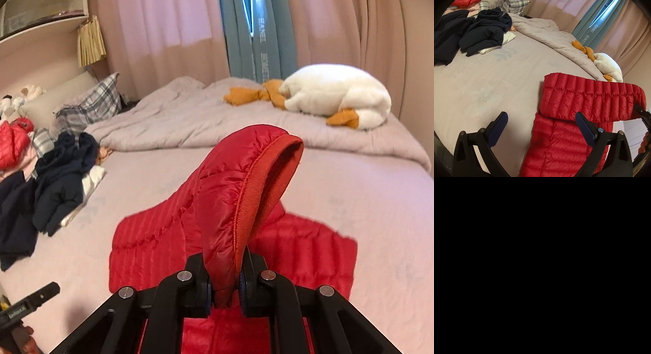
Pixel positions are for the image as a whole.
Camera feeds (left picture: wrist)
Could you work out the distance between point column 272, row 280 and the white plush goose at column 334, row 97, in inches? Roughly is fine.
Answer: About 29 inches.
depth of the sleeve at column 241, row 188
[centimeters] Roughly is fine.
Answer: About 9 centimeters.
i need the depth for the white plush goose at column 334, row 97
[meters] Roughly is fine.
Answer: About 0.57 meters.
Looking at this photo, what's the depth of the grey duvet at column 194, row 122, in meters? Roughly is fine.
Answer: About 0.75 meters.
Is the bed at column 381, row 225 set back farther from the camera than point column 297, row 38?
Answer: No.
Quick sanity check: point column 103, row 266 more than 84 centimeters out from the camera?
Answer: No.
